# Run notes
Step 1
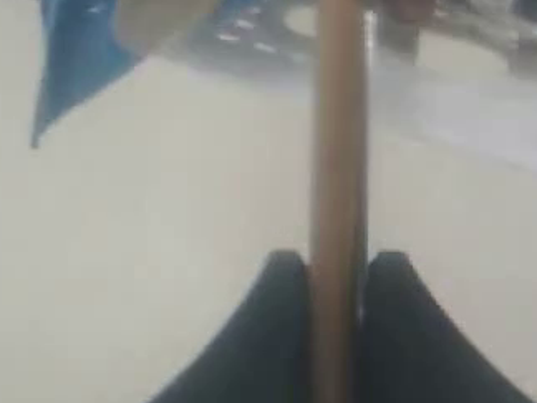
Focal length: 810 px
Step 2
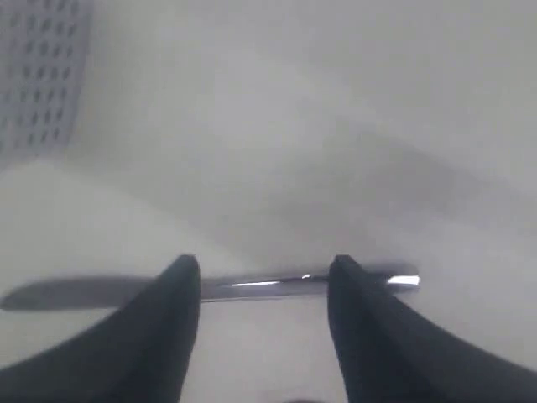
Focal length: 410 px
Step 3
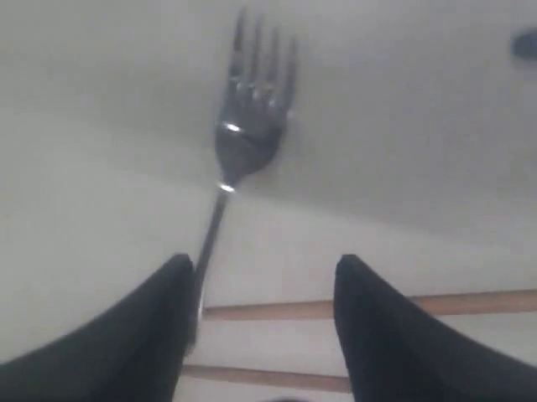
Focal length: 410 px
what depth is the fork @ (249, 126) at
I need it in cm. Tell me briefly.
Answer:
About 17.0 cm from the camera.
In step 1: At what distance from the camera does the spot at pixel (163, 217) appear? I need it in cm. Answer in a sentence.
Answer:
It's about 35.5 cm away.
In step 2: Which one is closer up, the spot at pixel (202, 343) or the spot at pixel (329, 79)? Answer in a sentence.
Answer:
The spot at pixel (329, 79) is nearer the lens.
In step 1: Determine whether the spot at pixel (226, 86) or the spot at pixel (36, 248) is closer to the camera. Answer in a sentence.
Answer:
The spot at pixel (226, 86) is closer to the camera.
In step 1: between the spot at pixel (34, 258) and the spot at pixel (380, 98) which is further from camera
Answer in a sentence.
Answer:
The spot at pixel (34, 258), it's more distant.
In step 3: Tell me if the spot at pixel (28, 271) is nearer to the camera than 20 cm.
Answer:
no
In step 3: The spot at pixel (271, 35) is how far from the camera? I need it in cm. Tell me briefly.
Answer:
14.8 cm, roughly.
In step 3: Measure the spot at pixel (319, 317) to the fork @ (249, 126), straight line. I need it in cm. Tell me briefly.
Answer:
Approximately 10.7 cm.
